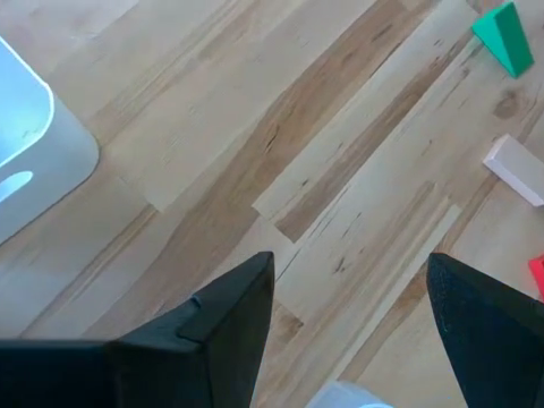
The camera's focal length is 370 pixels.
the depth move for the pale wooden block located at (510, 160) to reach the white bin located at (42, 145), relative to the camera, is closer
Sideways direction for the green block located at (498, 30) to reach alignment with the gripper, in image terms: left.
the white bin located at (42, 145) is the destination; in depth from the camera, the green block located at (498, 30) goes closer
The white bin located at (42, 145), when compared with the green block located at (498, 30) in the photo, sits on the left.
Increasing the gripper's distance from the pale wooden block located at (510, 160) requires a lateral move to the left.
